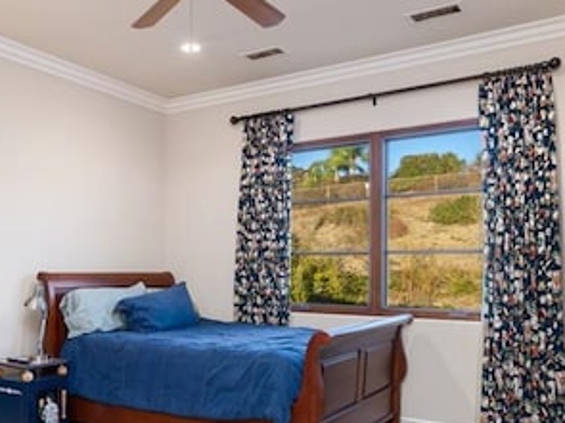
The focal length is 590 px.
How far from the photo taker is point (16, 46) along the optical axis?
4163 millimetres

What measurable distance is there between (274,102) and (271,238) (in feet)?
3.91

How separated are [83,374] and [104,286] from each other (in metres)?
0.95

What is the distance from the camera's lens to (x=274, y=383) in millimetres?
3199

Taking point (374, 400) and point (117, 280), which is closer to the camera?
point (374, 400)

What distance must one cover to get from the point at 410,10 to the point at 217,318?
2907 mm

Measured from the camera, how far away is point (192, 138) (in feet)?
18.4

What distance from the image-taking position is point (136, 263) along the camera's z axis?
5.27m

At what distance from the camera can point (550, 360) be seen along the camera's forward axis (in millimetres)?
4001

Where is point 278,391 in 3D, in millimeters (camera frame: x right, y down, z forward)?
(-28, 989, 3175)

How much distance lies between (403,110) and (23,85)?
2.86 m

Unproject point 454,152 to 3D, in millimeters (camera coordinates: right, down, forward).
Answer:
(1216, -411, 4622)

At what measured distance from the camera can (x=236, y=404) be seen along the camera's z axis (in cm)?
330

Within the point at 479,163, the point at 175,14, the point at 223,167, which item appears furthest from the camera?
the point at 223,167

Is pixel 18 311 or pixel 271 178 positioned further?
pixel 271 178

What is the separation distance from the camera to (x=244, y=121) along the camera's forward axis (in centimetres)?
531

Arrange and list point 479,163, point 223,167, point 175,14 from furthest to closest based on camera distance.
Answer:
point 223,167 > point 479,163 > point 175,14

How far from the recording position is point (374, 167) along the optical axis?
189 inches

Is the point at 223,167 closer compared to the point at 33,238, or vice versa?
the point at 33,238

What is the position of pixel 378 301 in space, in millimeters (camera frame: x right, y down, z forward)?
(719, 715, 4716)

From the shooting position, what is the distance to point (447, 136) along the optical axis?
4.65m

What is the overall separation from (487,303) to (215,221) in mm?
2368

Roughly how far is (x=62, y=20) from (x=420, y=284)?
3.17 metres
